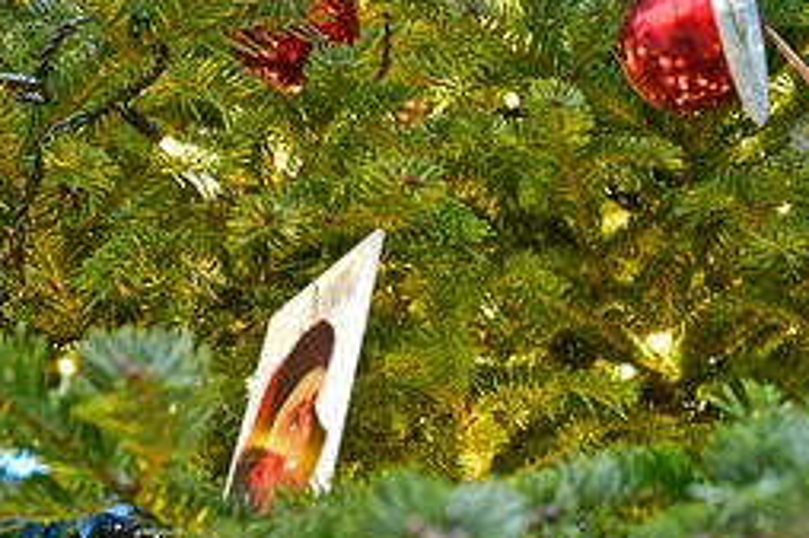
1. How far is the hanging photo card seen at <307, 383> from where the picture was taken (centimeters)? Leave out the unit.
48.4
